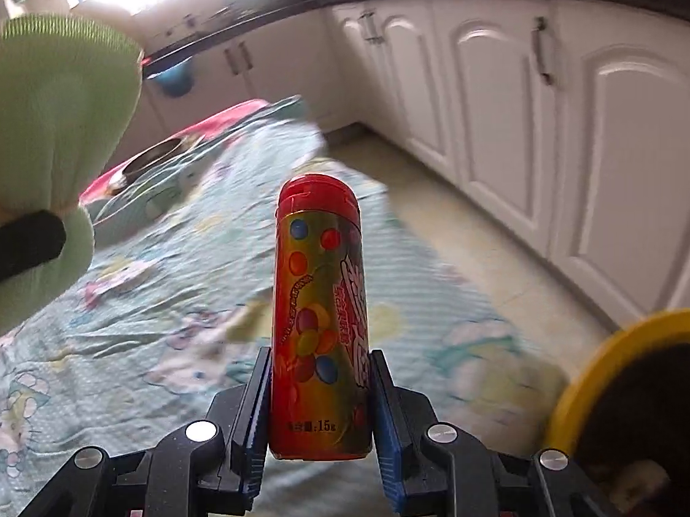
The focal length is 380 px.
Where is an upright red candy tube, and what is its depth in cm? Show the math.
Pixel: (318, 318)
Opposite edges: (273, 316), (367, 319)
Apparent size = sqrt((367 - 273)^2 + (319 - 316)^2) = 94 px
Physical size ≈ 2.7 cm
Distance from the camera = focal length * physical size / apparent size = 380 * 2.7 / 94 = 10.9 cm
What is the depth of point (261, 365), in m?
0.104
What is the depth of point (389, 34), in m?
0.990
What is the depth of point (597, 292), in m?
0.629
